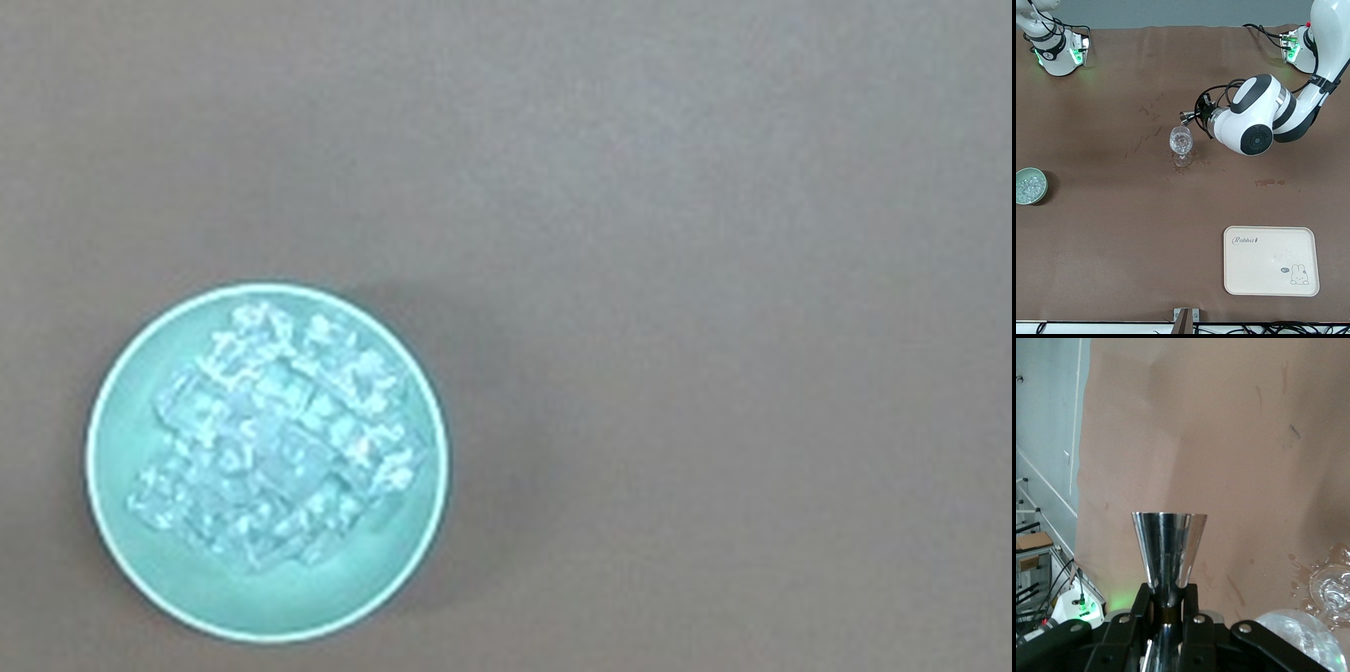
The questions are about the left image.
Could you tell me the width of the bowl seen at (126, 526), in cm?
13.7 centimeters

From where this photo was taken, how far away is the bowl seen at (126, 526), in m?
0.592 meters

